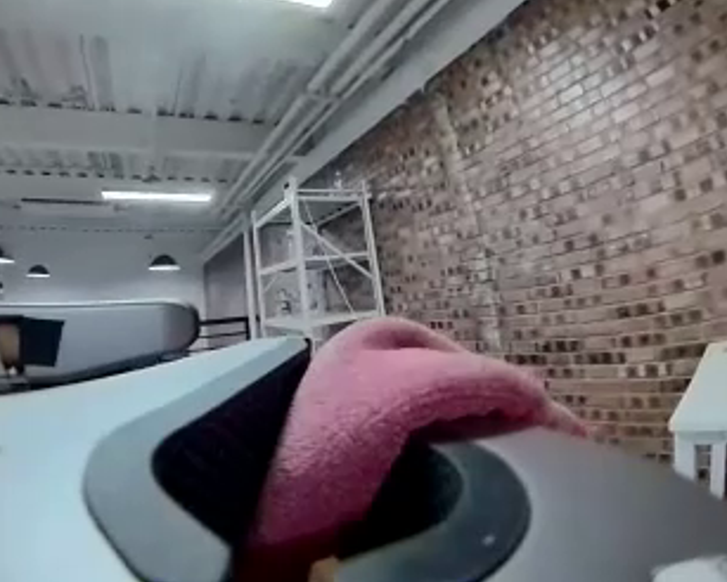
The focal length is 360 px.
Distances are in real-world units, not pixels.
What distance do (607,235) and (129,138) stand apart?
11.105ft

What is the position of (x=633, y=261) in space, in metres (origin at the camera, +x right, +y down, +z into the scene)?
(0.995, -0.045, 1.218)

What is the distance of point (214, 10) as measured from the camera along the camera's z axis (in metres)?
1.459

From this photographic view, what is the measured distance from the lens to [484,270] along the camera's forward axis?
71.06 inches

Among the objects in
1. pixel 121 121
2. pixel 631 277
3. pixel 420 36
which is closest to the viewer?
pixel 631 277

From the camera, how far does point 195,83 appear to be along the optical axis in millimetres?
2271

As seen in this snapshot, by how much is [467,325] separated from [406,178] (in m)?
0.942

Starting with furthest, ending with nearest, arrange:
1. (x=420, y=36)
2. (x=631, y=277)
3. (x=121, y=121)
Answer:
1. (x=121, y=121)
2. (x=420, y=36)
3. (x=631, y=277)

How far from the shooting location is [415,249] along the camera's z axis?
2209mm

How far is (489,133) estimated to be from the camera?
1613 millimetres

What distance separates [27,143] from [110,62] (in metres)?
1.113

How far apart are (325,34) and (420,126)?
87.0cm

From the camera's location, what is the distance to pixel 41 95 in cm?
191.5

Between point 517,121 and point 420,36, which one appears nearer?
point 517,121

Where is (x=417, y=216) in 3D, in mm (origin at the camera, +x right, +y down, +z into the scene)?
(333, -435, 2147)

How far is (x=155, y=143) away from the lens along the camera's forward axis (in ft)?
8.632

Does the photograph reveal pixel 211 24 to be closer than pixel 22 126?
Yes

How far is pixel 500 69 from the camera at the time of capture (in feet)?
4.802

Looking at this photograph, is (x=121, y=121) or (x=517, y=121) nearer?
(x=517, y=121)

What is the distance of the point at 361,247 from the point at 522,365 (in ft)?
4.612

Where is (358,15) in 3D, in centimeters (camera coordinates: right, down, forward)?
(1.3, -172.3, 183.2)

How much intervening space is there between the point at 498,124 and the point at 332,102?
1.241 meters

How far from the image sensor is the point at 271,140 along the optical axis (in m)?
2.713
